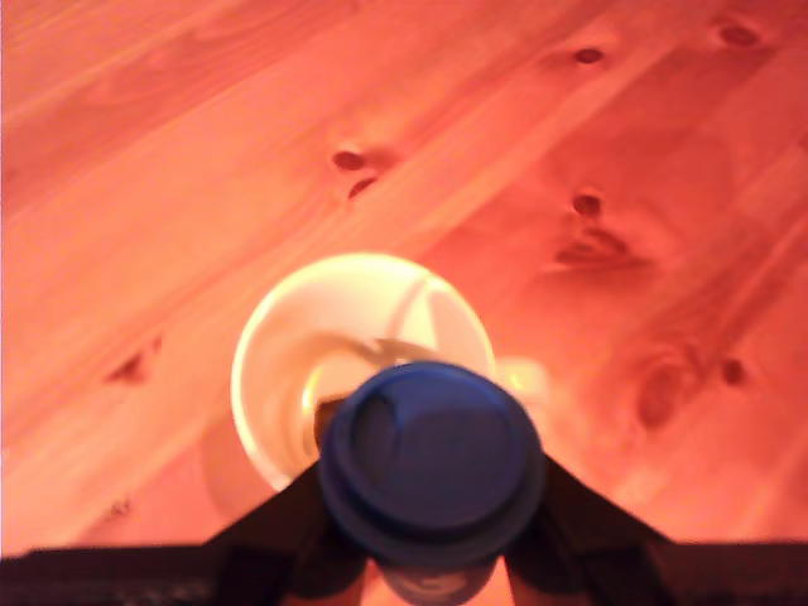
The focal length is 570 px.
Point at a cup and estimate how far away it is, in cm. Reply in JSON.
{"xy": [351, 316], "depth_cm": 21.1}
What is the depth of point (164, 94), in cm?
30.3
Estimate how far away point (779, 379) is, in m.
0.28
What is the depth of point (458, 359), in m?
0.19
